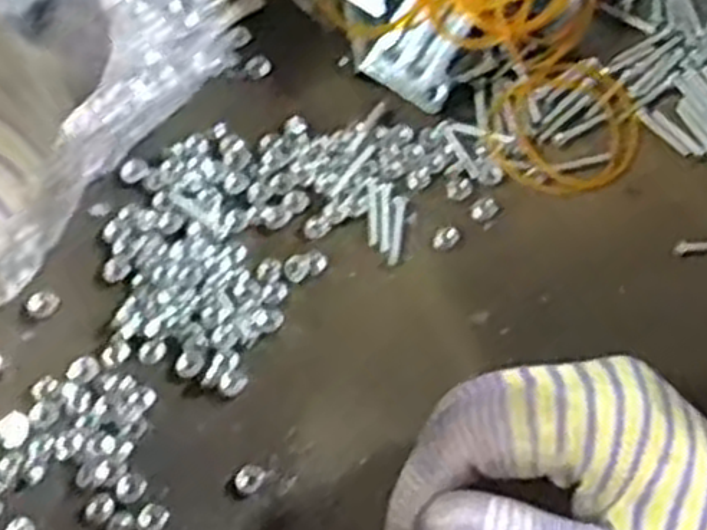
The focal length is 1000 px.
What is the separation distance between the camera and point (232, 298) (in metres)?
0.38

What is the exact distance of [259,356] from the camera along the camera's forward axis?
1.213 ft

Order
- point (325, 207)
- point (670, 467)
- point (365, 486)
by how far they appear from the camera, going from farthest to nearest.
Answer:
point (325, 207) → point (365, 486) → point (670, 467)

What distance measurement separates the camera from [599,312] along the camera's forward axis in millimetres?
370

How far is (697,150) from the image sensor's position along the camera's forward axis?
39.1cm

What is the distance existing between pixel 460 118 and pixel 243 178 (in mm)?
90

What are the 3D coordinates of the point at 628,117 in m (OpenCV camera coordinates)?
(0.113, -0.061, 0.397)

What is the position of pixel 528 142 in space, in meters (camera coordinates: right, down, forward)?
(0.070, -0.049, 0.390)

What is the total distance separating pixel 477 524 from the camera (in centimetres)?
26.9

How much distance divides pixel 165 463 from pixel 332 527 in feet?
0.21

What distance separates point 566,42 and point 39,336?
23.3cm

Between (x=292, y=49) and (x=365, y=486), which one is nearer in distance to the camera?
(x=365, y=486)

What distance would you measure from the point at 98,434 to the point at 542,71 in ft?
0.72

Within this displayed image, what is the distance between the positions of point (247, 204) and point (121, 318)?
0.06m

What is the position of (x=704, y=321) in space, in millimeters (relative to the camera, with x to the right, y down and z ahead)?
(133, 21, 367)

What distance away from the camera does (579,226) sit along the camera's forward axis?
0.38 m

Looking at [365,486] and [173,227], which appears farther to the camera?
[173,227]

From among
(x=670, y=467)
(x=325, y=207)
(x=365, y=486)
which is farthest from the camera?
(x=325, y=207)

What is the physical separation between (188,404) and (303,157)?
106 millimetres

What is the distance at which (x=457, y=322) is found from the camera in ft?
1.22

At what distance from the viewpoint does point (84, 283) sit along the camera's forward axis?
384 millimetres

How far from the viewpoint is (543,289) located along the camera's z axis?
0.37 m

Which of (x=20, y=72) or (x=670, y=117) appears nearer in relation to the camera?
(x=20, y=72)
